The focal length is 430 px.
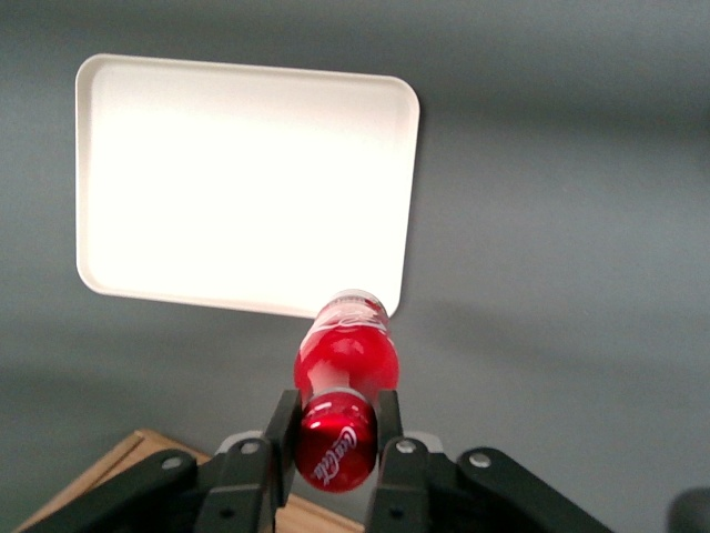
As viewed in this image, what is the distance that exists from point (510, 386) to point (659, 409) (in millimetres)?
172

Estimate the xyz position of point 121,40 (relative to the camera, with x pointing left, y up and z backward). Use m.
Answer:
(0.263, 0.249, -0.465)

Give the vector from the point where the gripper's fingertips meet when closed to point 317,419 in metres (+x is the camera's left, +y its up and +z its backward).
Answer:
(0.004, 0.006, 0.022)

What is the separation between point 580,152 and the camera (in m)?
0.453

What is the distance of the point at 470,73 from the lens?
1.471 ft

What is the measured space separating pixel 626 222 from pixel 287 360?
1.346 feet

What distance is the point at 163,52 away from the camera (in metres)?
0.465

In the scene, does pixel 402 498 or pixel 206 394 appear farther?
pixel 206 394

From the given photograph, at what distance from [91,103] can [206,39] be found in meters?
0.152

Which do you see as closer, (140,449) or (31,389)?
(140,449)

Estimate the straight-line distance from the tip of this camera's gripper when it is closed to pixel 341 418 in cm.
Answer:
2.3

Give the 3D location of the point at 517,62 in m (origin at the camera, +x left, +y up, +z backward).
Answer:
(-0.164, 0.214, -0.444)

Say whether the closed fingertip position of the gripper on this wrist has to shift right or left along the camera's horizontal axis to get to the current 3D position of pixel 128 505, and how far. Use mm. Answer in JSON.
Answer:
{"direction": "left", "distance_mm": 40}

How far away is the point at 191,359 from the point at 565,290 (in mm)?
444

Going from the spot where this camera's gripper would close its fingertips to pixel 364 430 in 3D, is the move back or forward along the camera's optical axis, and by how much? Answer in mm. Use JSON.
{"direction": "back", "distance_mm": 21}

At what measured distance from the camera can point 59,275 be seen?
0.511 meters

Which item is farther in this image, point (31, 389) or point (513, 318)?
point (31, 389)

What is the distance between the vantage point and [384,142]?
0.463 metres

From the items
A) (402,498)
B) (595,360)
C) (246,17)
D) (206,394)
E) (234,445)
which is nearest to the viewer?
(402,498)

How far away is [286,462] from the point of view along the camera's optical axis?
12.8 cm

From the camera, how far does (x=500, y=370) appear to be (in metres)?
0.493

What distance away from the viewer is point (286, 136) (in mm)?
469

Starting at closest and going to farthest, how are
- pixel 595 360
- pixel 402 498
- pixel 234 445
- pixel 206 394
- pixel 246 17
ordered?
pixel 402 498
pixel 234 445
pixel 246 17
pixel 595 360
pixel 206 394

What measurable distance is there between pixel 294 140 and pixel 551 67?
28.2cm

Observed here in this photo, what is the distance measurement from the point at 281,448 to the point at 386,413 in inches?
1.27

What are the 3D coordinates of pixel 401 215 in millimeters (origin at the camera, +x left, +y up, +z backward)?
(-45, 56, -472)

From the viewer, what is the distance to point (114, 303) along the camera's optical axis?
1.680ft
